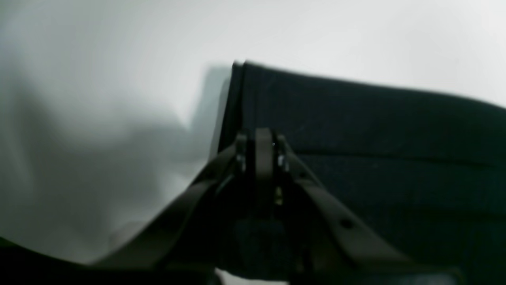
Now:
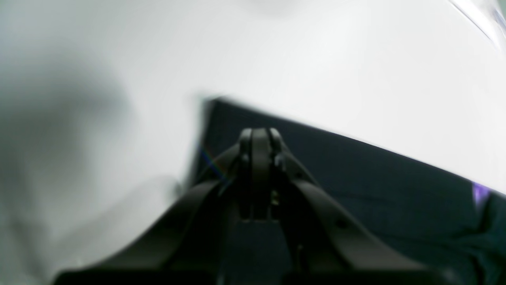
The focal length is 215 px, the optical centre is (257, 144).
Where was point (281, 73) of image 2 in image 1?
out of view
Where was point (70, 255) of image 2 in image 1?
[165, 182]
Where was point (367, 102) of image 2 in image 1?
out of view
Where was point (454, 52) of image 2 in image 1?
out of view
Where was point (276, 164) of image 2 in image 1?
on the gripper
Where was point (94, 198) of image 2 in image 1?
[176, 133]
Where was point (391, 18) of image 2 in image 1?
out of view
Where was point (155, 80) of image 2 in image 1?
[210, 15]
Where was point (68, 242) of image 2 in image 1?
[162, 171]
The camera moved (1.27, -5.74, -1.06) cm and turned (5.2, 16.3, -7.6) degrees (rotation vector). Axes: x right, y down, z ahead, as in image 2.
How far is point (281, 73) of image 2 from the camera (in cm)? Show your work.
In image 1: out of view, so can't triangulate
Depth ≈ 27.1 cm
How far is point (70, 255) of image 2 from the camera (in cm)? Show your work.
In image 1: (165, 182)
Lens distortion: small
With the camera's turn undone = (165, 182) rotated by (-5.2, -16.3, 7.6) degrees = (70, 192)
Disparity in y = 192 − 255 = -63 px
Pixels from centre = 192 − 144 = 48 px
Depth = (focal length × move down − pixels from centre × move ahead) ÷ disparity = (215 × (-5.74) − 48 × (-1.06)) ÷ (-63) = (-1234.1 − (-50.88)) ÷ (-63) = -1183.22 ÷ (-63) = 18.8 cm
